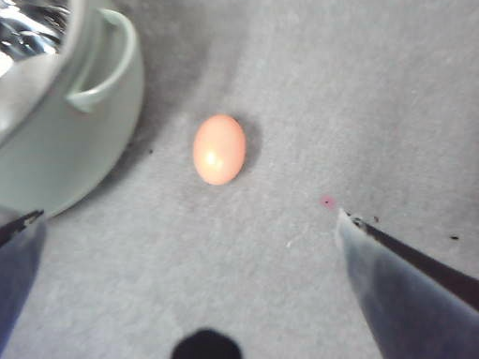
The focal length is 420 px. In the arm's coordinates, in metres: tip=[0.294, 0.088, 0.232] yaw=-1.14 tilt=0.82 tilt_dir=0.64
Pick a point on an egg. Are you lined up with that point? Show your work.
Egg: pixel (220, 150)
Where the gripper would land, going straight down: (265, 298)
Gap right in the image ~ -0.025 m
Gap up in the image ~ 0.106 m
Image right, in the arm's axes = (cos(yaw), sin(yaw)) = (cos(-1.14), sin(-1.14)) = (0.418, -0.909)
Image up, in the arm's axes = (-sin(yaw), cos(yaw)) = (0.909, 0.418)
Move = gap right * image right + gap up * image up = -0.025 * (0.418, -0.909) + 0.106 * (0.909, 0.418) = (0.086, 0.067) m
Target = tip + move = (0.294, 0.088) + (0.086, 0.067) = (0.380, 0.155) m
Length of the move = sqrt(0.086**2 + 0.067**2) = 0.109 m
Lined up (within 0.02 m)? 0.109 >= 0.02, so no
